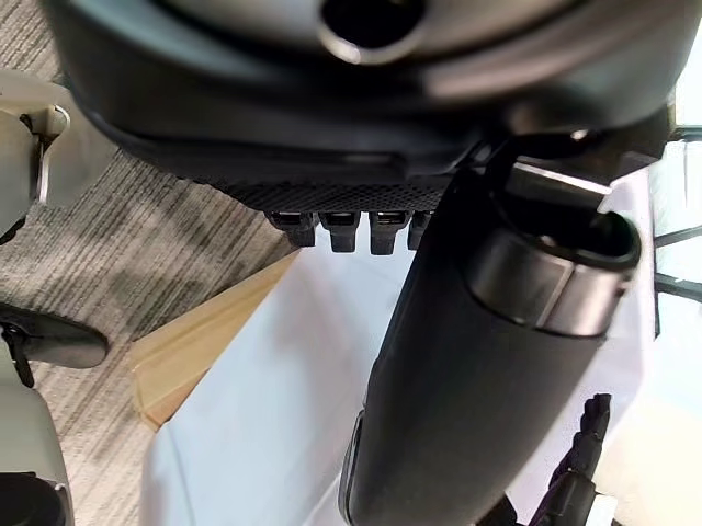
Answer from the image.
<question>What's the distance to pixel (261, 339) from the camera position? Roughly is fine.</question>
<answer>Estimated at 34 centimeters.</answer>
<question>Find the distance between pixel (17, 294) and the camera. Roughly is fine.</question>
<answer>It's roughly 44 centimeters from the lens.</answer>
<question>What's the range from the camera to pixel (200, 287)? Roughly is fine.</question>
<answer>Maybe 55 centimeters.</answer>
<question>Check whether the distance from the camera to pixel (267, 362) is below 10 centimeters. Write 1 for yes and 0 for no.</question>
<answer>0</answer>
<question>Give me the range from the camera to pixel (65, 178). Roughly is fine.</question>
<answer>Roughly 24 centimeters from the viewpoint.</answer>
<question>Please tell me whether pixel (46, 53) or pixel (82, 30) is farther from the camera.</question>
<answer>My answer is pixel (46, 53).</answer>
